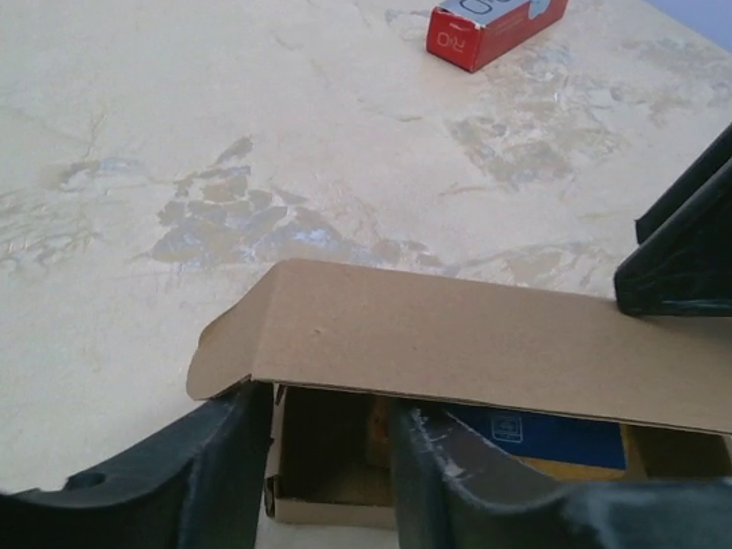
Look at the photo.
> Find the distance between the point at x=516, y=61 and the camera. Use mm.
About 480 mm.
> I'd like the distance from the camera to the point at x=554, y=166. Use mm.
About 389 mm.
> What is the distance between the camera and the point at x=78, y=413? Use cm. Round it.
Roughly 22 cm from the viewpoint.
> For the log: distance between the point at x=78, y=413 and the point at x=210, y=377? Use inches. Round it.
5 in or so.
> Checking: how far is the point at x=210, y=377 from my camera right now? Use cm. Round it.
The camera is 13 cm from the point at x=210, y=377.
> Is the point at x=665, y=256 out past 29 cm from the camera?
no
